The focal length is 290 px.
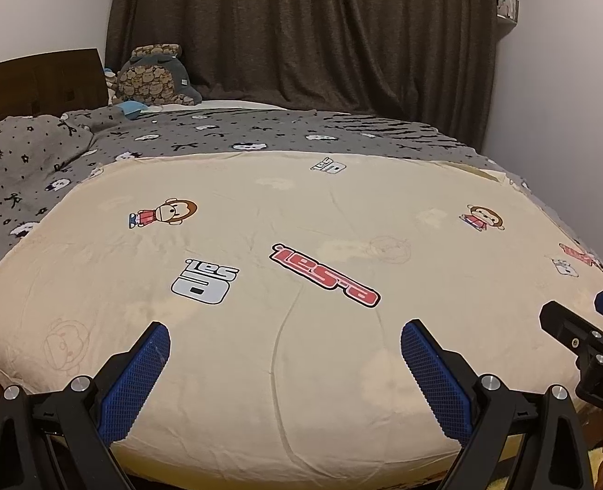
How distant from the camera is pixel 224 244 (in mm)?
362

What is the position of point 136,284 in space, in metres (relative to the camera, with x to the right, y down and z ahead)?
(-0.189, 0.046, 0.286)

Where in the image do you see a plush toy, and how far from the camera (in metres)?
(153, 76), 1.273 metres

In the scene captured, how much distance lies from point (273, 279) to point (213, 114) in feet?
3.738

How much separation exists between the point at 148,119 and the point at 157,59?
22.67 inches

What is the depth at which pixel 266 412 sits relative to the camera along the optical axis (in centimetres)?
19.6

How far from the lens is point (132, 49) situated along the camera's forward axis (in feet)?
4.224

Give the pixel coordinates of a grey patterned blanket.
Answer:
(9, 177)

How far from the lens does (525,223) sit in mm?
482

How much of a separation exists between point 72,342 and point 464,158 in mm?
1037

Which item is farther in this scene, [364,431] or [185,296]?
[185,296]

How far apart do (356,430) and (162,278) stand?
0.842 ft

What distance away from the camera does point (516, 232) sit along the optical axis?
0.447 m

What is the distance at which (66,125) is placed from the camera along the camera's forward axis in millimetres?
654

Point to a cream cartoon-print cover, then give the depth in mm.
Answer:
[287, 270], 327 mm

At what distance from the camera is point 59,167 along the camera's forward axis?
0.601 metres

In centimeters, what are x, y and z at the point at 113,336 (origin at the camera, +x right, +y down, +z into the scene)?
(-18.6, 9.2, 22.8)

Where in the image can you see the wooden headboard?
(9,80)

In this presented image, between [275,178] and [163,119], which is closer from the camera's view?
[275,178]

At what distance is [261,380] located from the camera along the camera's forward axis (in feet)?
0.705
